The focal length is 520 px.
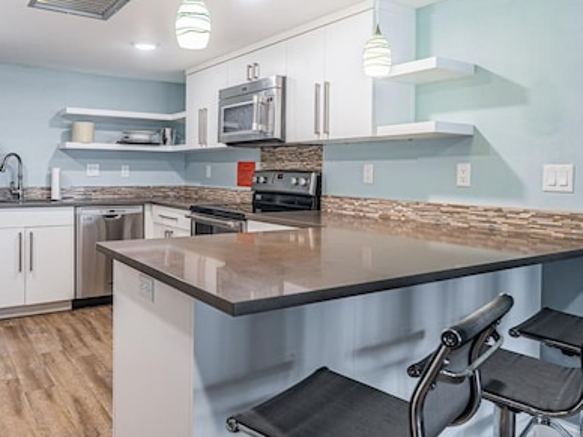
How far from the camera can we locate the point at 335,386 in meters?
1.34

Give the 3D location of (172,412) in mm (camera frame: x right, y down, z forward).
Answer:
(-338, 540, 1475)

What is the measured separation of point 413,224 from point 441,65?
0.85 metres

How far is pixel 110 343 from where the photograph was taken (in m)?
3.42

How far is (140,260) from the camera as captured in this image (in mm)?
1448

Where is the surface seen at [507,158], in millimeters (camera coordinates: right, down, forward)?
(1010, -291, 2565)

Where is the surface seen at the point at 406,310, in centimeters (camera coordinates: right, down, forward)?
(39, 31, 186)

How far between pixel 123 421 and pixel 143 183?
12.0ft

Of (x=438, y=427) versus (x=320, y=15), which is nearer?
(x=438, y=427)

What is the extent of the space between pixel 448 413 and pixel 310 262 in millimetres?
581

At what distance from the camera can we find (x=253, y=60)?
3658 millimetres

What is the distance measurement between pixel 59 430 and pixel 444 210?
7.02 ft

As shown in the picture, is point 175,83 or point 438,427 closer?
point 438,427

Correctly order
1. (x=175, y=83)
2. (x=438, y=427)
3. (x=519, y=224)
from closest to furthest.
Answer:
(x=438, y=427) < (x=519, y=224) < (x=175, y=83)

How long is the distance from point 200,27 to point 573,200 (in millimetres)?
1730

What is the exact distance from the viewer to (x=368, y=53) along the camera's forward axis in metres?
2.17

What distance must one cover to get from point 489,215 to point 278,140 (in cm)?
139

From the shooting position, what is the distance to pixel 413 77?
2.70m

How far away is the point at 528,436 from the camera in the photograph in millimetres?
2535

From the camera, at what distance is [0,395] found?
8.52ft

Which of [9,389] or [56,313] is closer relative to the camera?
[9,389]

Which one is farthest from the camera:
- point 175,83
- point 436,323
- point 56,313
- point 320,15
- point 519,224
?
point 175,83

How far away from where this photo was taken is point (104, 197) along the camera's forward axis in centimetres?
488
